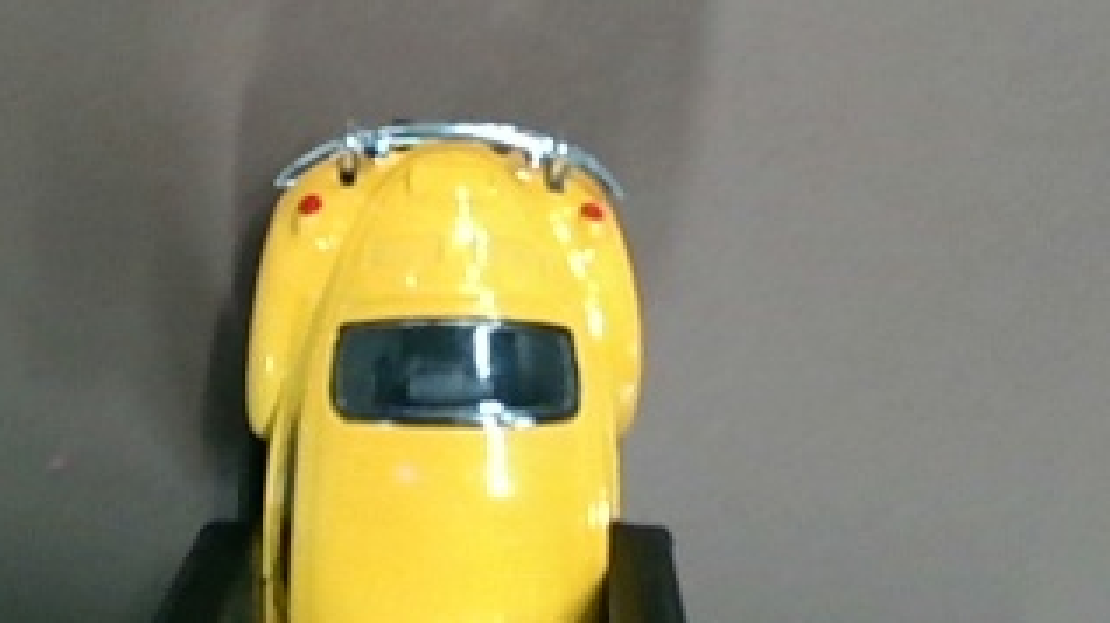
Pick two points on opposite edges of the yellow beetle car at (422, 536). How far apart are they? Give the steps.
Actual size ≈ 3.7 cm
Edge pixels: (263, 532), (606, 542)
Apparent size = √((606 - 263)² + (542 - 532)²) = 343 px
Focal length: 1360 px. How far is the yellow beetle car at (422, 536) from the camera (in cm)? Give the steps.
Distance = focal length × actual size / apparent size = 1360 × 3.7 / 343 = 14.7 cm
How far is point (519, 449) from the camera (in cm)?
14.4
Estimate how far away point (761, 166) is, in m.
0.185
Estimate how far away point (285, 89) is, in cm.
17.4
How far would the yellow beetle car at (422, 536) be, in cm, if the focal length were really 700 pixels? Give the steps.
Distance = focal length × actual size / apparent size = 700 × 3.7 / 343 = 7.6 cm
